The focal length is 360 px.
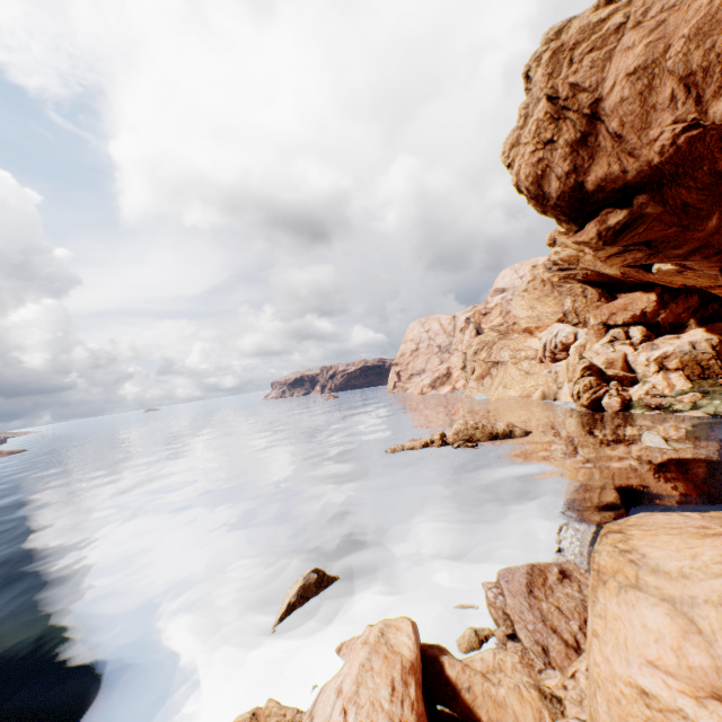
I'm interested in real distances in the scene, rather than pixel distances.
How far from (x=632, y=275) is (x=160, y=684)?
2729 inches

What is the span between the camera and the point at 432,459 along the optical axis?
38438mm

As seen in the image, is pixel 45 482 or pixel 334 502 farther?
pixel 45 482

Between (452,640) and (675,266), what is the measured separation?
4343 centimetres

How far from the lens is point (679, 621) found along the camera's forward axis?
3.81 metres

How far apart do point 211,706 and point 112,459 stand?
7521 centimetres

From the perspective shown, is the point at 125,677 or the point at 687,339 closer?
the point at 125,677

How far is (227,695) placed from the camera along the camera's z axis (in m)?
12.7

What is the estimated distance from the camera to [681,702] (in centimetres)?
364

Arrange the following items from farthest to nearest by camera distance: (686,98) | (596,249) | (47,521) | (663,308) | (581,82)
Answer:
(663,308) > (47,521) > (596,249) > (581,82) > (686,98)

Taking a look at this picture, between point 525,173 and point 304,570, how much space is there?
33.8 metres

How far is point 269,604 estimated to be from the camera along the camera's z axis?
57.9 ft

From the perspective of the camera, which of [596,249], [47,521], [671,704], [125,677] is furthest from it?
[47,521]

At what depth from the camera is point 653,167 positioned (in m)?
22.6

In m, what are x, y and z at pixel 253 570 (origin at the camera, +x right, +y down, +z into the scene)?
(-6.28, 12.20, 21.05)

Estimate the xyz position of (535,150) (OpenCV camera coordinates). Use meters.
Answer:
(13.98, -16.87, 28.95)

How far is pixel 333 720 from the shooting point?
5.18 metres

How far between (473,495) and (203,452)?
5233cm

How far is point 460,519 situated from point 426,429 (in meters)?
32.0

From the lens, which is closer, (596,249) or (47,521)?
(596,249)

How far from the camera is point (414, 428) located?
190 feet

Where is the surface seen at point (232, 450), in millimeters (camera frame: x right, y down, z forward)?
(-22002, 15411, 62031)

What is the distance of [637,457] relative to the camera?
30109mm
